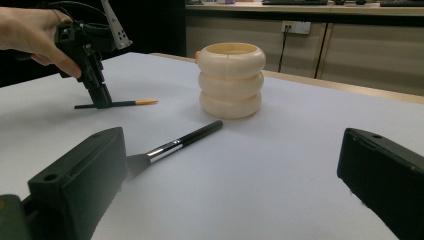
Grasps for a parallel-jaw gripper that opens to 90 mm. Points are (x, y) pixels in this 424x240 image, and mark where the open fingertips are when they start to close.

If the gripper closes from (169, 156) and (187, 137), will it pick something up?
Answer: No

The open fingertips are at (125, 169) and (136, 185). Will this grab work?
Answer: No

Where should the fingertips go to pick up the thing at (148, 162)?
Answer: [[170, 139], [189, 154]]

